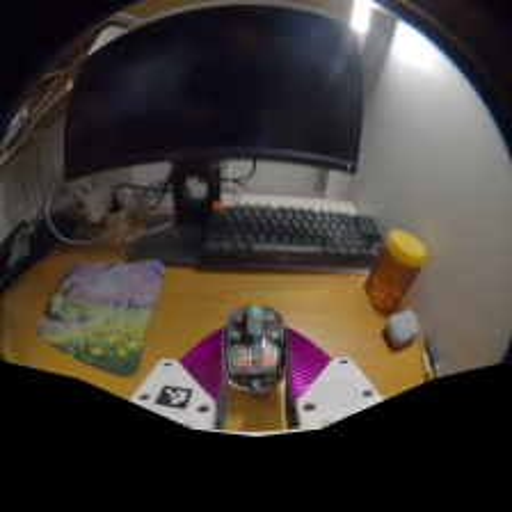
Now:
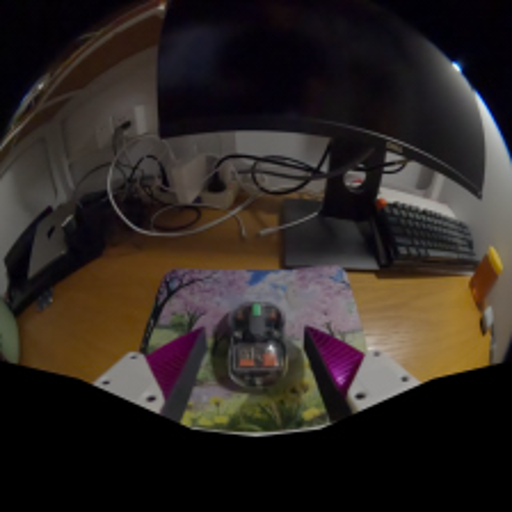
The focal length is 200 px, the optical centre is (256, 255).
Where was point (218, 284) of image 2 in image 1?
[89, 271]
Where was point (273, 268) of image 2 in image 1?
[120, 262]
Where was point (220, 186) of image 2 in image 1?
[117, 208]
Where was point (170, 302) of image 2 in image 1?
[66, 281]
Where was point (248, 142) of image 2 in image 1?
[142, 172]
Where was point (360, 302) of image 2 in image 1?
[164, 288]
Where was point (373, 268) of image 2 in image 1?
[191, 263]
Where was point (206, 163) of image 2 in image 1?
[110, 191]
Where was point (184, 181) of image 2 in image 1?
[91, 205]
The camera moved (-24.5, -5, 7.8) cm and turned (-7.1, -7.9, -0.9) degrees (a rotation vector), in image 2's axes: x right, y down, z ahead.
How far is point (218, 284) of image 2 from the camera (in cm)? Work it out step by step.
In image 1: (89, 271)
Lens distortion: too large to triangulate
Depth ≈ 26.3 cm
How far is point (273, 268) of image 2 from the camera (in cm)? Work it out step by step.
In image 1: (120, 262)
Lens distortion: too large to triangulate
Depth ≈ 28.6 cm
